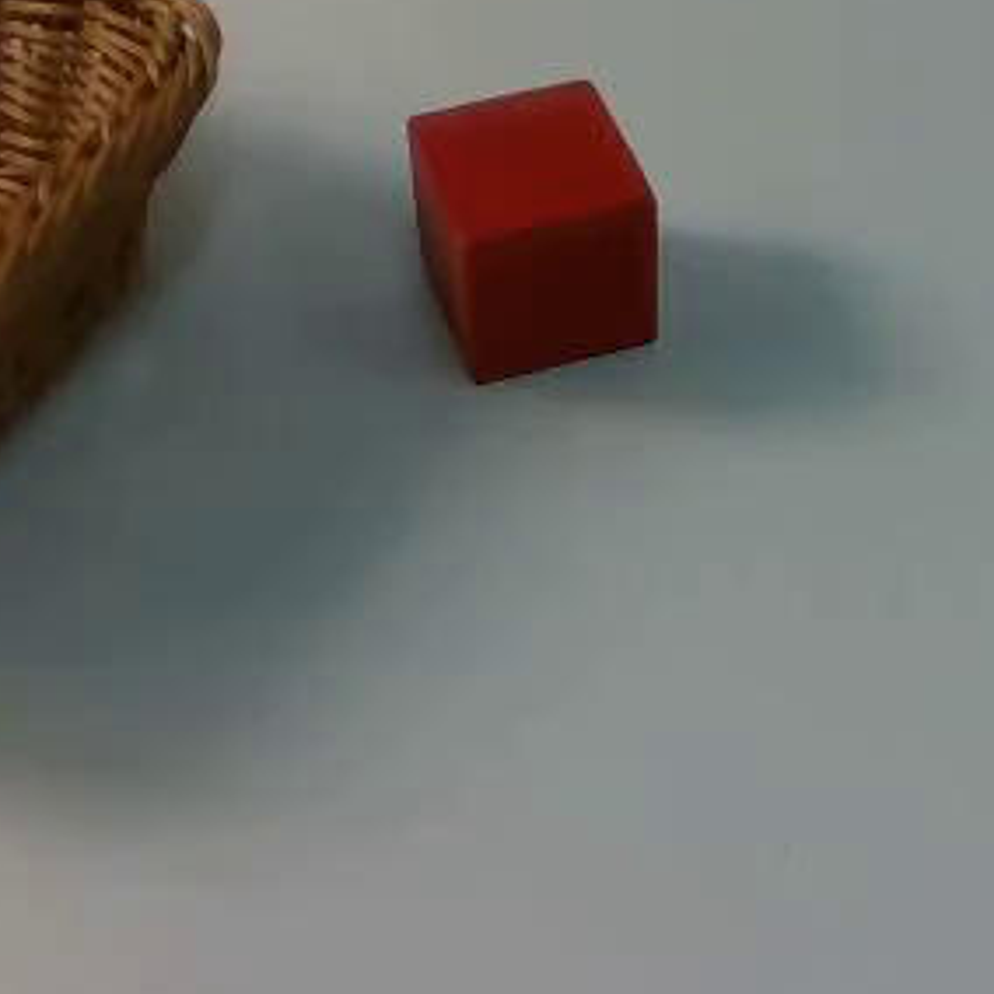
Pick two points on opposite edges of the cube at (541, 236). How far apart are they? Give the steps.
Actual span ≈ 6.8 cm
Edges: (506, 94), (571, 359)
Span in pixels = √((571 − 506)² + (359 − 94)²) = 273 px
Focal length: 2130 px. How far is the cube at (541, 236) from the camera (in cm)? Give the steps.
Depth = focal length × actual span / span in pixels = 2130 × 6.8 / 273 = 53.1 cm
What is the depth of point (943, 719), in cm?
46.7
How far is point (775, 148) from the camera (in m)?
0.60
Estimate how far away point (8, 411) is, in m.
0.52
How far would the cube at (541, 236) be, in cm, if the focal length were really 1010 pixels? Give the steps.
Depth = focal length × actual span / span in pixels = 1010 × 6.8 / 273 = 25.2 cm
